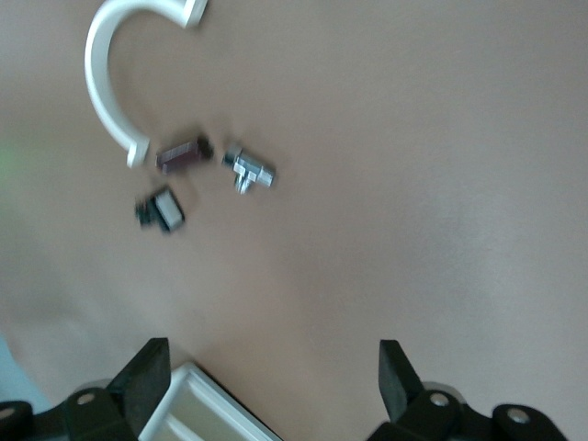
Depth of the curved white bracket @ (97,73) from the viewer? (Unit: mm)
380 millimetres
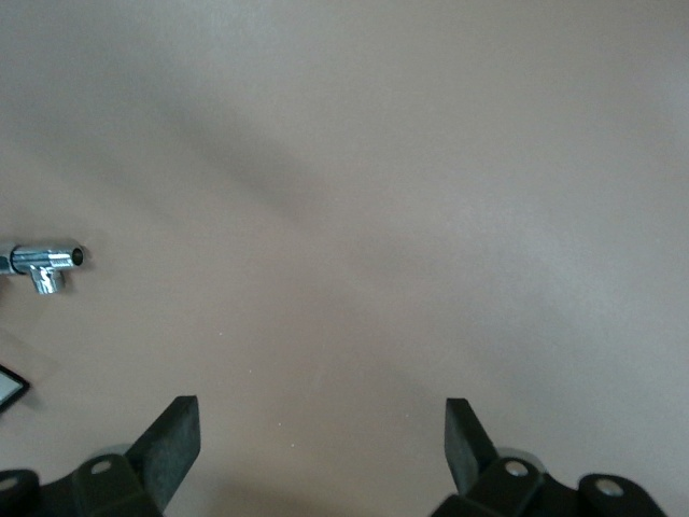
Depth of the small chrome fitting @ (42,265) from the viewer? (Unit: mm)
319 millimetres
